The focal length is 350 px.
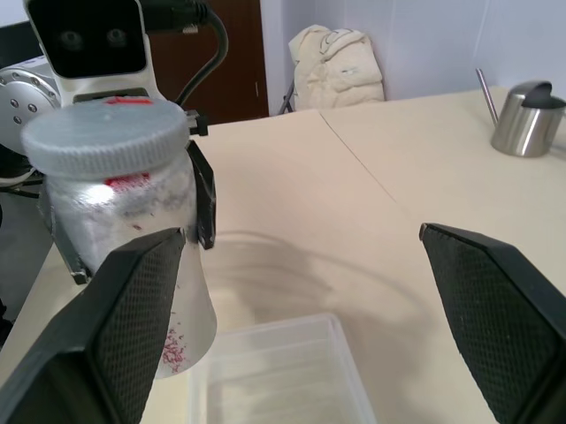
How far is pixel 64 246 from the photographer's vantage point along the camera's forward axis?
0.419 feet

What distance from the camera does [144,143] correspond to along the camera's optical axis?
0.103 meters

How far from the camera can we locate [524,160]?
48.6 centimetres

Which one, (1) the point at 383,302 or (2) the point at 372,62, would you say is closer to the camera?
(1) the point at 383,302

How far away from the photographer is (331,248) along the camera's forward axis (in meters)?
0.361

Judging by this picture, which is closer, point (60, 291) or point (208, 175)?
point (208, 175)

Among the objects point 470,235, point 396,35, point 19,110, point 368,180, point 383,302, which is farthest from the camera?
point 396,35

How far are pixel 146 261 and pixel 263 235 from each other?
311mm

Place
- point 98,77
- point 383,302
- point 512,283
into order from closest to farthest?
point 512,283
point 98,77
point 383,302

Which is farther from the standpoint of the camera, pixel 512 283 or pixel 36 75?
pixel 36 75

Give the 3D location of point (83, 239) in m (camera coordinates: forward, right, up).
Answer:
(0.116, -0.065, -0.009)

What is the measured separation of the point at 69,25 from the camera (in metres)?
0.138

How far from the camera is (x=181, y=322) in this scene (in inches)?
5.63

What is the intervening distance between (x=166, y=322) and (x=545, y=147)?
22.30 inches

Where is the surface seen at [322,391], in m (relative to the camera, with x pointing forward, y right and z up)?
(0.240, 0.031, -0.124)

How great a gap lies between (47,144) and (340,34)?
1.133 metres

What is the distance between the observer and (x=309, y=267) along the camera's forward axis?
342 millimetres

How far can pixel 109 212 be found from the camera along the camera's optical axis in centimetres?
10.9

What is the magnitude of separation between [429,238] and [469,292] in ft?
0.081

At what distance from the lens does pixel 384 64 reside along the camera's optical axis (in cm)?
97.3

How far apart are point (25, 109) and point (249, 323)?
0.718 ft

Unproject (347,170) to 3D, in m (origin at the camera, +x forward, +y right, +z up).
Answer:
(0.489, 0.097, 0.057)

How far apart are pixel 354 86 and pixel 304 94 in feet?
0.647
